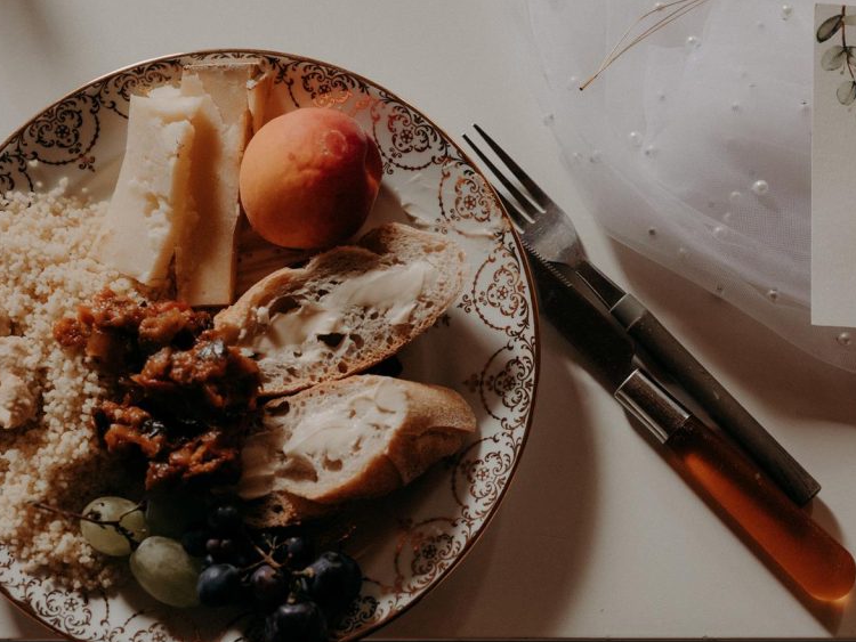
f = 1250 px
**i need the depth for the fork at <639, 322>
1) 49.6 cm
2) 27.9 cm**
1

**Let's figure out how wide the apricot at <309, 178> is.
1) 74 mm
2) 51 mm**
2

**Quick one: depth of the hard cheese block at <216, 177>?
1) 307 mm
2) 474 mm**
2

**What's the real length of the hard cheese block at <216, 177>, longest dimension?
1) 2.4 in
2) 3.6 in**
2

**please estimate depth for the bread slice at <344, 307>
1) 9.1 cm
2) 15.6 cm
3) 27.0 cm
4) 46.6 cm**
4

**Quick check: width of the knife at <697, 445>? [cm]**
1.9 cm

